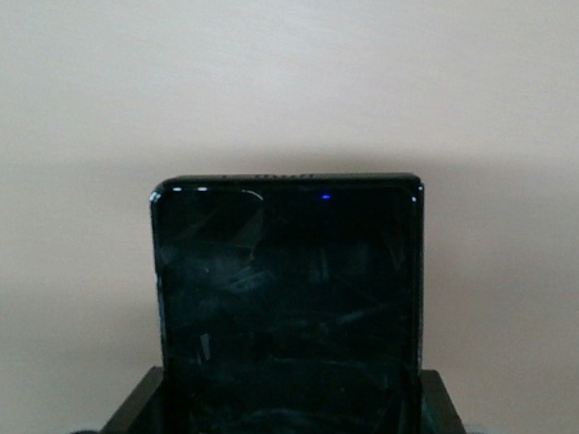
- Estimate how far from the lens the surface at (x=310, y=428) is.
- 13.7 centimeters.
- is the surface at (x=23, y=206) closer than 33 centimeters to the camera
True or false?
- True.
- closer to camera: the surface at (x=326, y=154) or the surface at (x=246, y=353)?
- The surface at (x=246, y=353).
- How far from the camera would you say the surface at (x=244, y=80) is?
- 21.9 centimeters.
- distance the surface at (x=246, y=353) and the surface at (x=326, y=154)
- 11.3 centimeters.
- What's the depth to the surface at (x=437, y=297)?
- 23.7 centimeters.
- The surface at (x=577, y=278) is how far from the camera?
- 23.1 centimeters.
